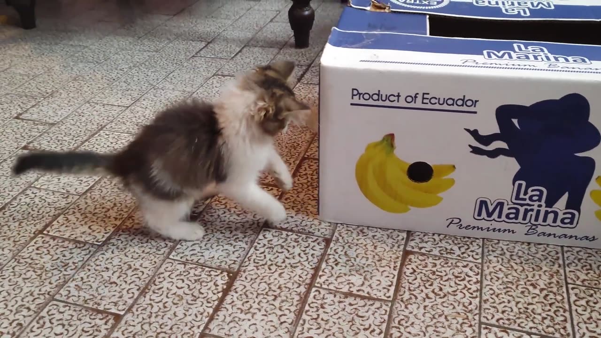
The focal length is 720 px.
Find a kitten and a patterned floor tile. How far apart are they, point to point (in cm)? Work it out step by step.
Kitten: pixel (200, 152), depth ~ 101.8 cm
Patterned floor tile: pixel (118, 269), depth ~ 106.0 cm
Offset in the image plane ~ 21.3 cm
Depth offset = 106.0 - 101.8 = 4.2 cm
Distance = sqrt(offset in the image plane**2 + depth offset**2) = sqrt(21.3**2 + 4.2**2) = 21.7 cm
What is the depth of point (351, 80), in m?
0.988
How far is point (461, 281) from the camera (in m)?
1.027
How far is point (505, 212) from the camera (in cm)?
106.6
